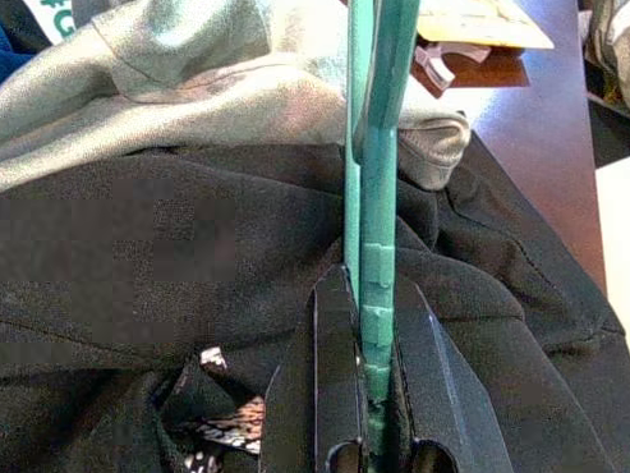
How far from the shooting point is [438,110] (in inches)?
7.29

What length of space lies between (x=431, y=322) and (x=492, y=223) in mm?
197

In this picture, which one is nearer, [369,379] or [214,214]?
[369,379]

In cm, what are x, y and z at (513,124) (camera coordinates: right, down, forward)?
(13.1, -7.4, 33.9)

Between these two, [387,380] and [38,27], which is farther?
[38,27]

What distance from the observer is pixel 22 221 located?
12.8 centimetres

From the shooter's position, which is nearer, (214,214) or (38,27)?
(214,214)

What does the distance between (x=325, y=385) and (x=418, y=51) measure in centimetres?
31.8

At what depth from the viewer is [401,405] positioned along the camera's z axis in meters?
0.070

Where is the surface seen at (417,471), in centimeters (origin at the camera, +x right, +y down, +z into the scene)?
(1.3, 3.0, 6.7)

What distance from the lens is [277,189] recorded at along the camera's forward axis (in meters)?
0.150

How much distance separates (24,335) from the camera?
0.122m

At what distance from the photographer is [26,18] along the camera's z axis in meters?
0.232

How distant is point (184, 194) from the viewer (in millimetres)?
137

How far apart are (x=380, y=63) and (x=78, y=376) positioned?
0.108 m

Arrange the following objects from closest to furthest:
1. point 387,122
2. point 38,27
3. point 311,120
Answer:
point 387,122 < point 311,120 < point 38,27

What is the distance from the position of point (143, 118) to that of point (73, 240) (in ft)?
0.139

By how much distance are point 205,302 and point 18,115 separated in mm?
77

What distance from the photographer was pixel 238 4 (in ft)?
0.517

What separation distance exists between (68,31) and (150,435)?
0.196m

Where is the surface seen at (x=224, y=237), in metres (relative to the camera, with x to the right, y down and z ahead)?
(-0.024, 0.000, 0.140)

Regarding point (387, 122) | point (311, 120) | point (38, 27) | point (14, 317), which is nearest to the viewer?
point (387, 122)

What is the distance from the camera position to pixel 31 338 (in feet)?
0.402
